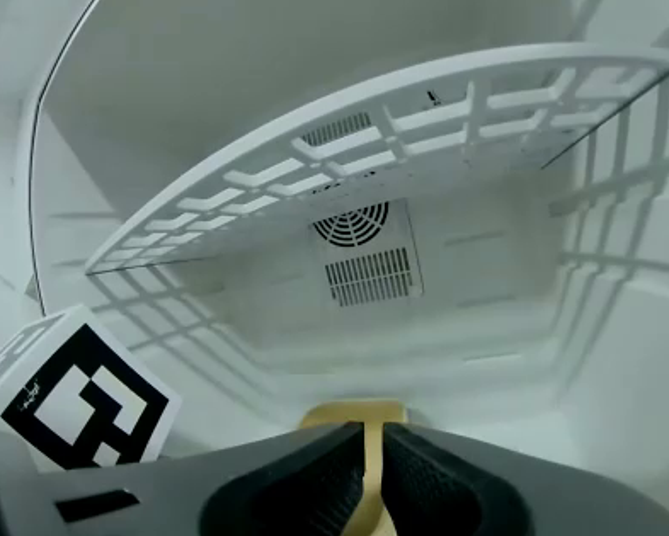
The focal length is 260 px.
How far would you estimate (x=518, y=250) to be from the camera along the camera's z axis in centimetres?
20.6

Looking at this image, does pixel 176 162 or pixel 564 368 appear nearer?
pixel 564 368

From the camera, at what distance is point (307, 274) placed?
298mm

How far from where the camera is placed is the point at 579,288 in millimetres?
142

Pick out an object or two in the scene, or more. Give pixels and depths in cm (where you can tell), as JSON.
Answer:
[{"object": "white wire shelf", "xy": [388, 145]}, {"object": "fan vent", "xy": [370, 262], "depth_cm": 26.8}, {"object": "container", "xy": [382, 414]}]

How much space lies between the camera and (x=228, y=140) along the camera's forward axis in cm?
31.7

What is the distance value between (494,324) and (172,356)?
0.331 metres

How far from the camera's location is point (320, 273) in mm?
291

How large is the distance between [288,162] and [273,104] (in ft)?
0.724

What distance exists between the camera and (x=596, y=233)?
0.112 metres

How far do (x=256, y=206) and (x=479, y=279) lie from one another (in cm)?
20.6

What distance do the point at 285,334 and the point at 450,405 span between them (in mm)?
220

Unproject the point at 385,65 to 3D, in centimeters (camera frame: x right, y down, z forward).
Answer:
(4.6, -21.3, 23.3)

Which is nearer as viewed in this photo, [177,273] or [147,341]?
[147,341]

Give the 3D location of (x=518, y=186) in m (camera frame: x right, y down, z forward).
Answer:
(0.166, -0.081, 0.199)

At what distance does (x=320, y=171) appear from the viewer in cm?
12.8

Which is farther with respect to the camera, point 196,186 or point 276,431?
point 276,431

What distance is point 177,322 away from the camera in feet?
0.842
